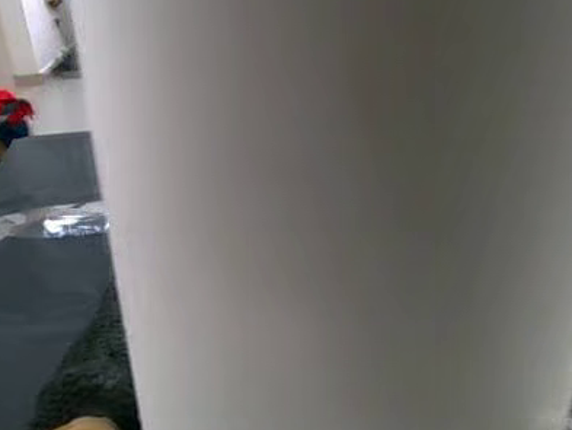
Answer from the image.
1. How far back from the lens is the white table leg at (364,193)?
I'd estimate 2.0 in.
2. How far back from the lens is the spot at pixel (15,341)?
I'd estimate 14.2 in.
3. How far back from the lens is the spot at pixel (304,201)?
I'd estimate 2.1 in.
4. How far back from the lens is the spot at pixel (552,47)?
I'd estimate 1.9 in.
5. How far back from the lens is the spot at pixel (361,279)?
I'd estimate 2.1 in.
